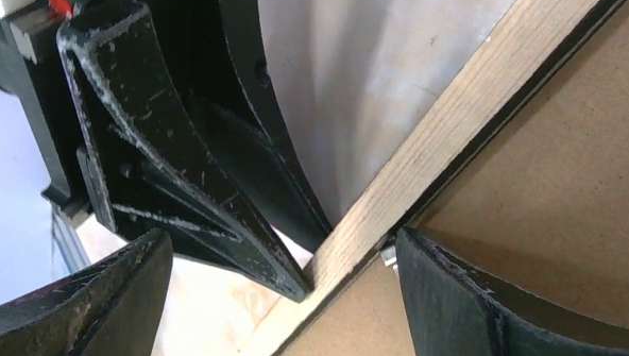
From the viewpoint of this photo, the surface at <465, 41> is 0.138 m away.
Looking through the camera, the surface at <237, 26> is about 0.147 m away.
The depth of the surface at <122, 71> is 0.113 m.
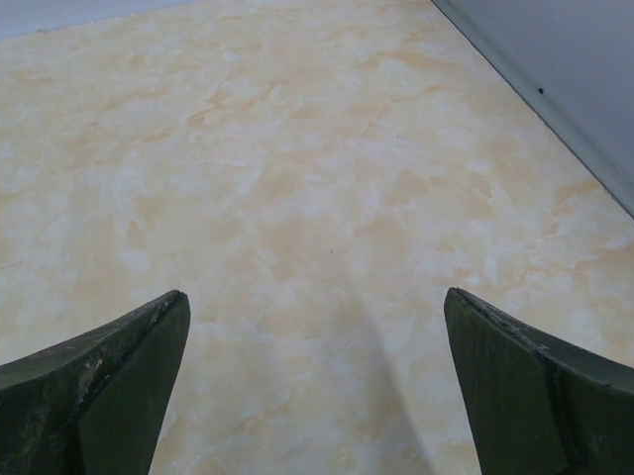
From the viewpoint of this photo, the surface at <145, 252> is 0.260 m away.
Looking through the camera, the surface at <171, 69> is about 0.366 m away.
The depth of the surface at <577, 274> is 0.236 m.
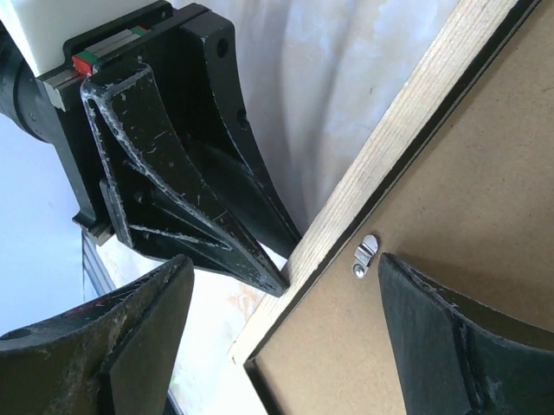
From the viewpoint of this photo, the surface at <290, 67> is 0.191 m away.
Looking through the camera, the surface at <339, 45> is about 0.164 m away.
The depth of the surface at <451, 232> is 0.125 m.
